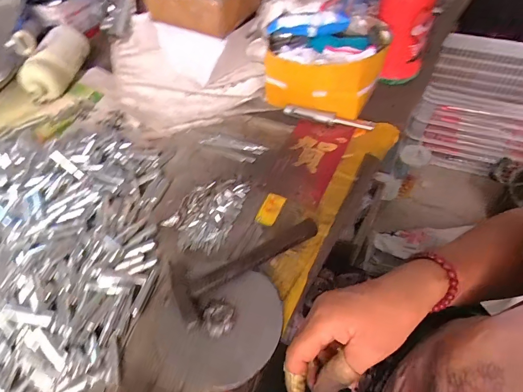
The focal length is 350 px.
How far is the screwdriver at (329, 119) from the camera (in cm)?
54.1
